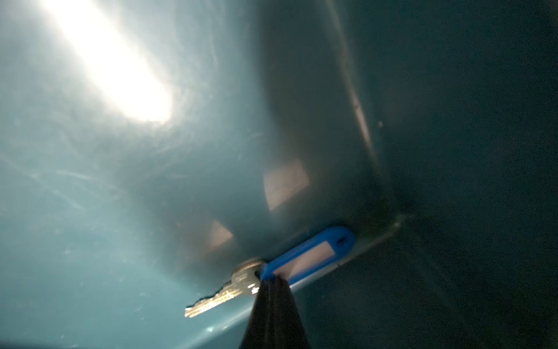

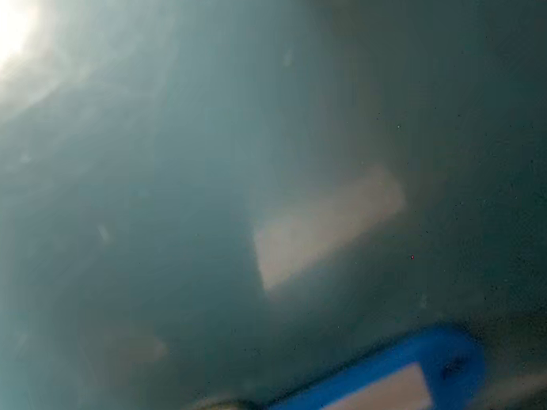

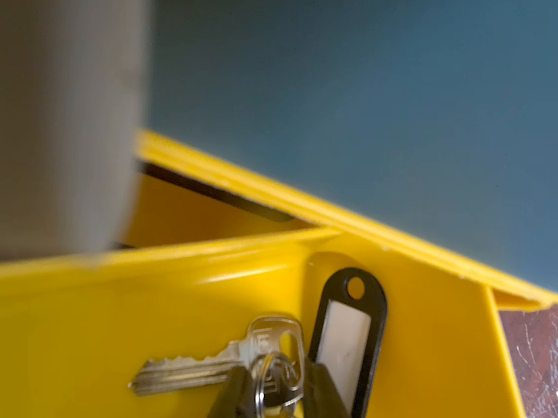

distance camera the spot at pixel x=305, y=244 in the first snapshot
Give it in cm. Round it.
The spot at pixel x=305, y=244 in the first snapshot sits about 9 centimetres away.

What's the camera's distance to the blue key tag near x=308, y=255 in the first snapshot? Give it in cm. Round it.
Close to 9 centimetres.

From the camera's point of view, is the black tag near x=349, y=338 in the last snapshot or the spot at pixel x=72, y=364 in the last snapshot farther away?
That would be the black tag near x=349, y=338 in the last snapshot.

